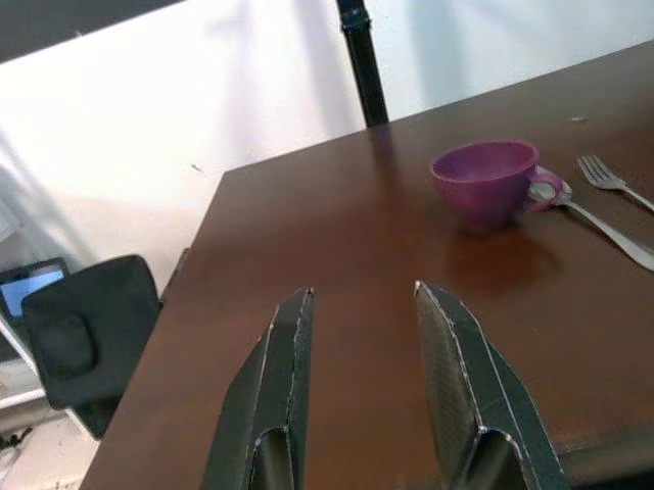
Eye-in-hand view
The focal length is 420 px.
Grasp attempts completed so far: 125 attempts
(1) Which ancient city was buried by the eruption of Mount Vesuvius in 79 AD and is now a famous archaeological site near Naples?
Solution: The city was Pompeii.
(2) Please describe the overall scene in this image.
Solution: Two dark gripper fingers extend over a brown table that holds a purple cup, a fork and a spoon. A black pole stands at the far edge of the table against a white wall. Dark objects and a lit screen are visible beyond the table on the left.
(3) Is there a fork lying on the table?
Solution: Yes, there is.
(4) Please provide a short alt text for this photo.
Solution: Purple cup and cutlery on a brown table
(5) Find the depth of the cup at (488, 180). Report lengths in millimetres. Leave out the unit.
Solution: 345
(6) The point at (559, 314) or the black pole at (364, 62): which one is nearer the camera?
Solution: point at (559, 314)
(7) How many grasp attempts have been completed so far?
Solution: A total of 125 grasp attempts have been completed so far.
